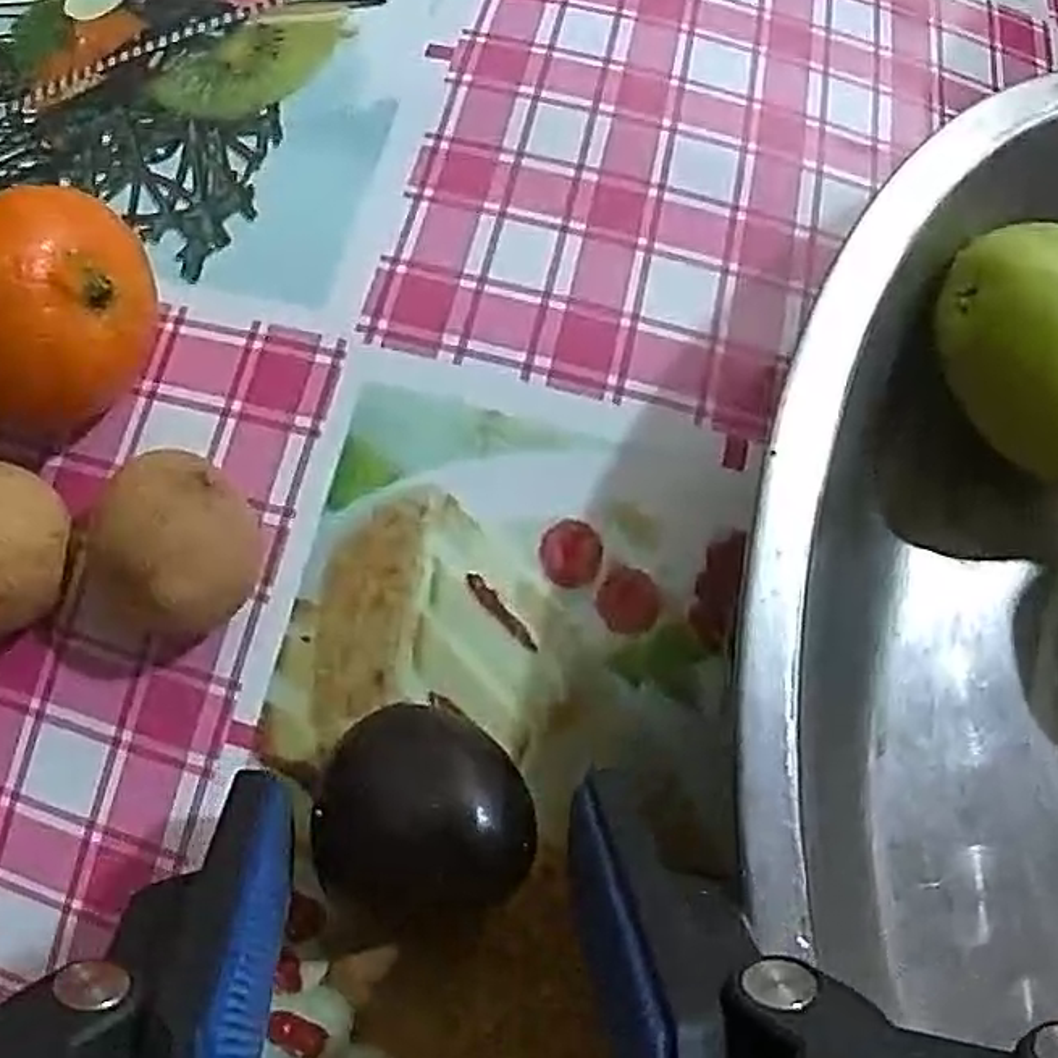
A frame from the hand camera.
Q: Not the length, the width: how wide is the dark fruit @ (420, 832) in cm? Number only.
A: 2.7
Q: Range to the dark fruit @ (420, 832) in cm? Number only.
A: 11.5
